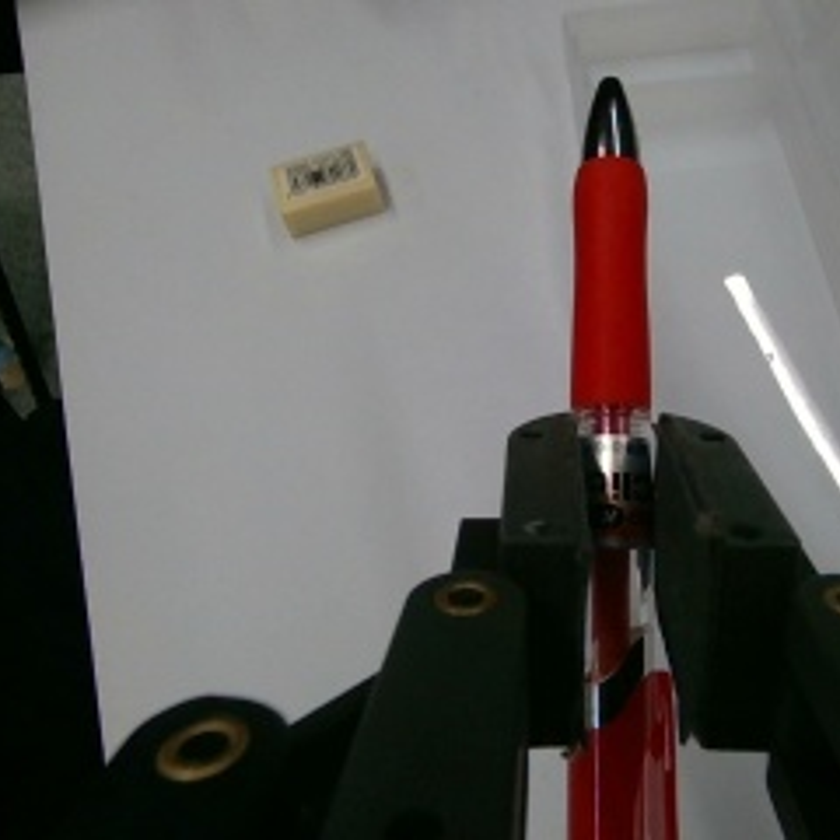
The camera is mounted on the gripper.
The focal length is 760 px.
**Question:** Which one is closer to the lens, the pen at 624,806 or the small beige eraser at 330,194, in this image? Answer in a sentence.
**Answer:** The nearer one is the pen.

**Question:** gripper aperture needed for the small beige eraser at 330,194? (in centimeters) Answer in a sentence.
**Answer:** I'd estimate 3.1 cm.

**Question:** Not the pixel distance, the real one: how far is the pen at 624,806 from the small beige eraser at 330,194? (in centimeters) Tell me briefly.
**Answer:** Estimated: 21.0 cm.

